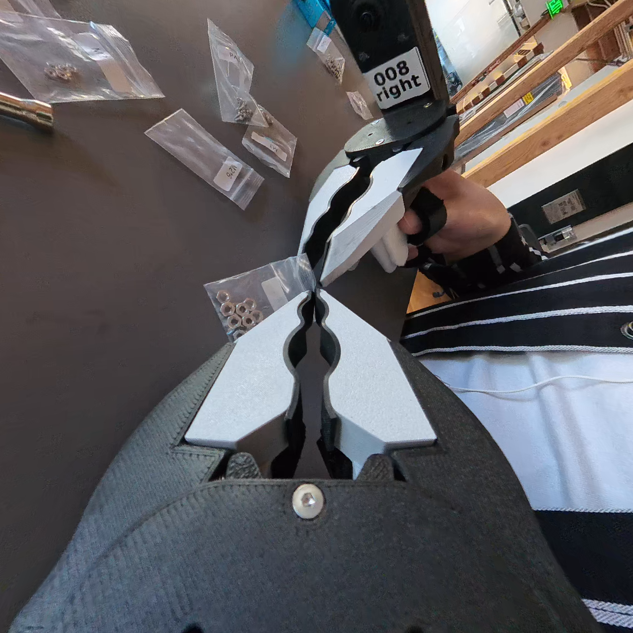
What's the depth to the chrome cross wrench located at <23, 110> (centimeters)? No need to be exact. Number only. 10
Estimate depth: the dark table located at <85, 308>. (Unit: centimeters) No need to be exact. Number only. 10
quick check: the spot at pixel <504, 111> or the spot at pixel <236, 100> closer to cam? spot at pixel <236, 100>
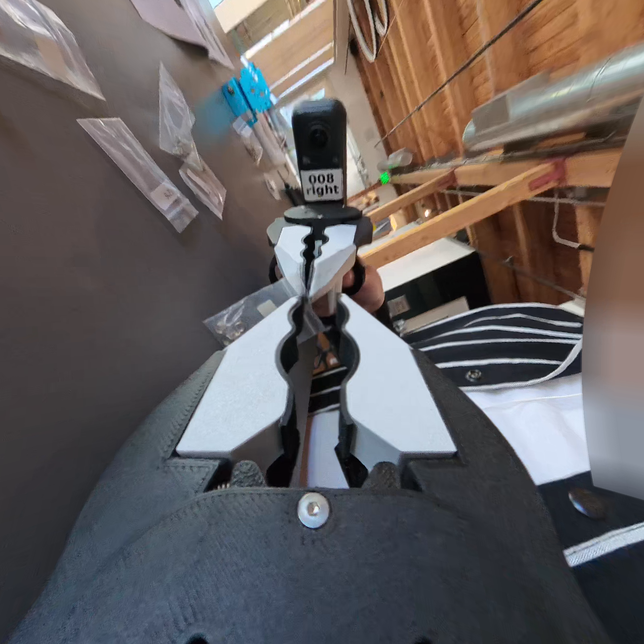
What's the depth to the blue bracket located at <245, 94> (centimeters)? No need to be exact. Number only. 41
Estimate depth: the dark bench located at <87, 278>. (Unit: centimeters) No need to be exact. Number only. 10
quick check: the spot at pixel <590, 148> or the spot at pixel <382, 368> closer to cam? spot at pixel <382, 368>
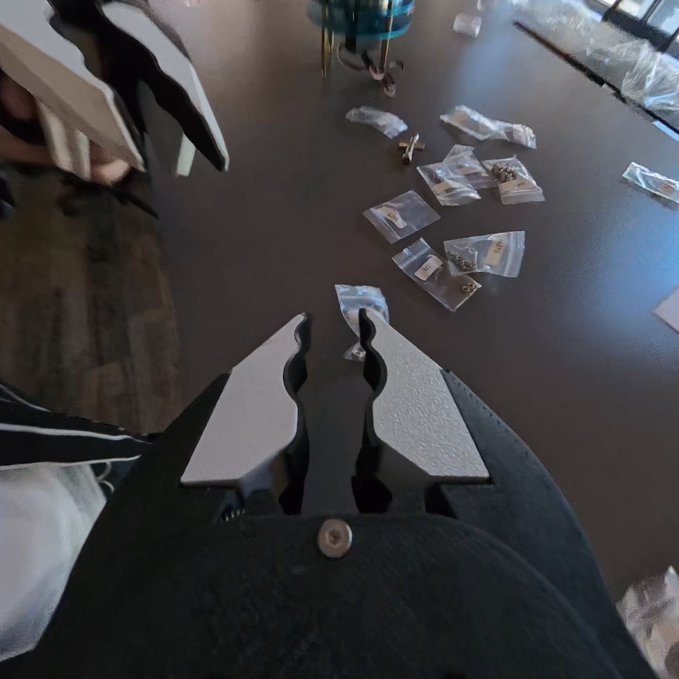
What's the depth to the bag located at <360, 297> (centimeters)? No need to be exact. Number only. 21
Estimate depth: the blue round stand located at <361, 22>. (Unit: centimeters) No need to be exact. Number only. 30
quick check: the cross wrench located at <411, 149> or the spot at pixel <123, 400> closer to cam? cross wrench located at <411, 149>
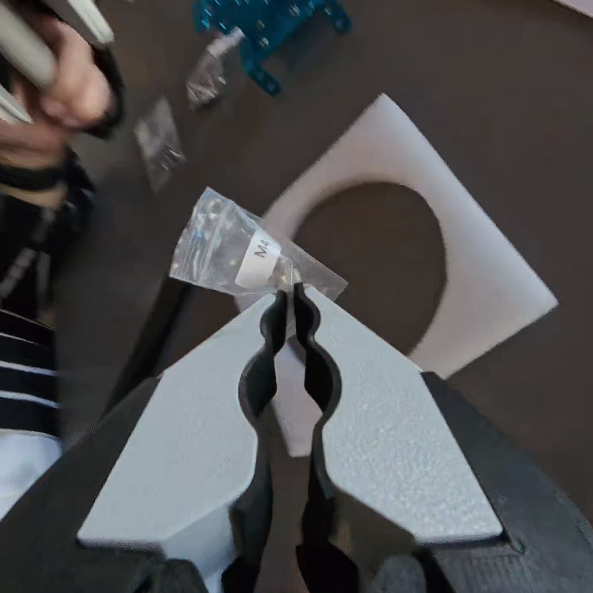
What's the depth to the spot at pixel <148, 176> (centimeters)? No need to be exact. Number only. 34
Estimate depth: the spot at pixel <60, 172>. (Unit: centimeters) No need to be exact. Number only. 37
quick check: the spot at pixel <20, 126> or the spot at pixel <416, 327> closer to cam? spot at pixel <416, 327>
